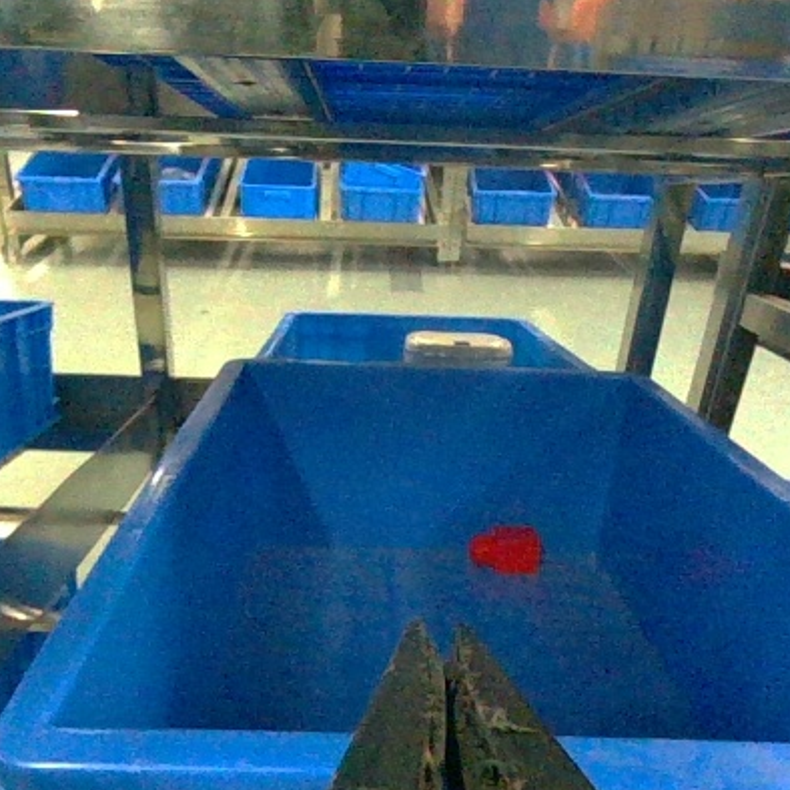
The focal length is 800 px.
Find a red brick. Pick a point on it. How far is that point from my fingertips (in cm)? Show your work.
Where the fingertips would meet: pixel (435, 642), depth ≈ 10.1 cm
Red brick: pixel (508, 548), depth ≈ 69.7 cm
Forward = object depth - fingertip depth = 69.7 - 10.1 = 59.6 cm
Right of the fingertips ≈ 11.7 cm
Down from the fingertips ≈ 5.3 cm
Distance = √(forward² + right² + down²) = √(59.6² + 11.7² + 5.3²) = 61.0 cm
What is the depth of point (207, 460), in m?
0.50
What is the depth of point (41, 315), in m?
1.04
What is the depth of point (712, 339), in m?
1.05
